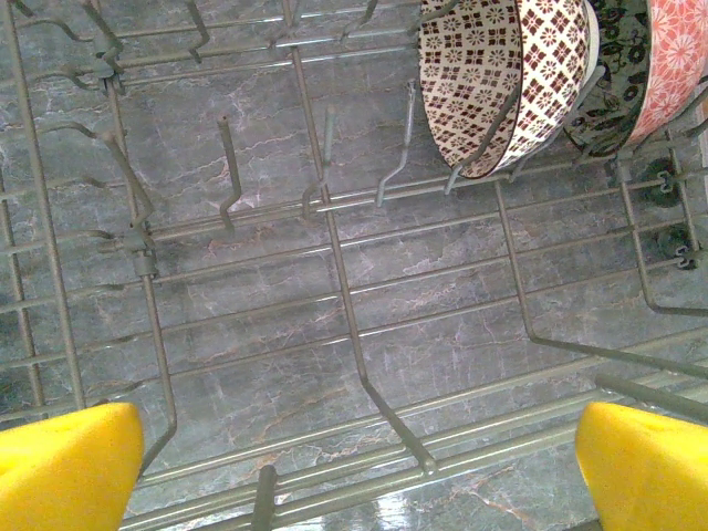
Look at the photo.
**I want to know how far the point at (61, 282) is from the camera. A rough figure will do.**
Approximately 8 in.

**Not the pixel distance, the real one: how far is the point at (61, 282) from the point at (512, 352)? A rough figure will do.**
Approximately 11 in.

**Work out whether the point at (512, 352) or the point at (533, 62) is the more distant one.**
The point at (512, 352).

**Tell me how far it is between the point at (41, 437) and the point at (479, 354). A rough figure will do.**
Approximately 10 in.

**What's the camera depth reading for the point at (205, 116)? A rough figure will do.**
Approximately 11 in.

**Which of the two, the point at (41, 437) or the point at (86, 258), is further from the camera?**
The point at (86, 258).

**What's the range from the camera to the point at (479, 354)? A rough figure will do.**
Approximately 12 in.

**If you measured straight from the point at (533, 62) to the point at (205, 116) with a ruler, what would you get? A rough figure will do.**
Approximately 8 in.

